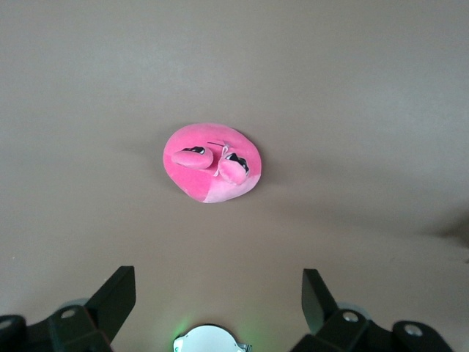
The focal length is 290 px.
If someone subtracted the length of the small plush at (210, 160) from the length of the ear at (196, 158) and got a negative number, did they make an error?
no
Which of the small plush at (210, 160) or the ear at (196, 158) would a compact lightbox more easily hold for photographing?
the ear
